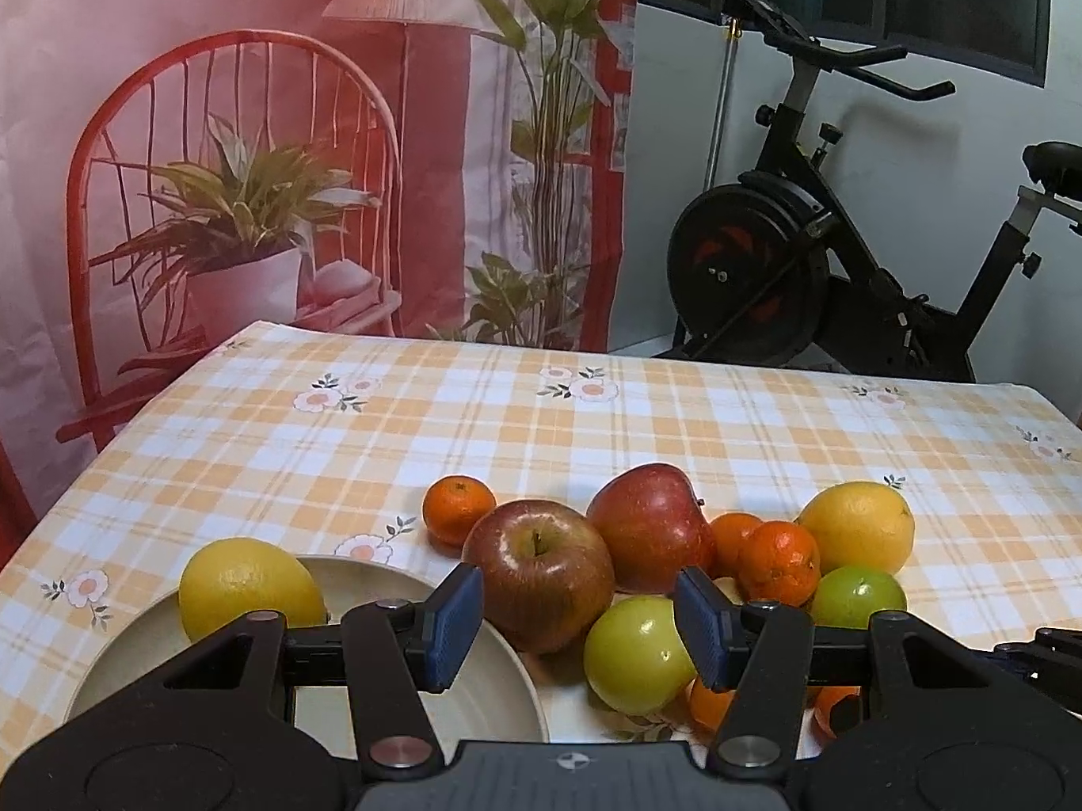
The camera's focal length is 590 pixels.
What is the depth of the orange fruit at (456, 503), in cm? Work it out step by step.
Actual size ≈ 3.6 cm
Edge pixels: (430, 534), (477, 480)
Size in the image = √((477 - 430)² + (534 - 480)²) = 72 px
Depth = focal length · actual size / size in the image = 590 · 3.6 / 72 = 29.5 cm
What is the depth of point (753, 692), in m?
0.072
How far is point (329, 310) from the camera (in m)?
0.653
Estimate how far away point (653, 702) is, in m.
0.205
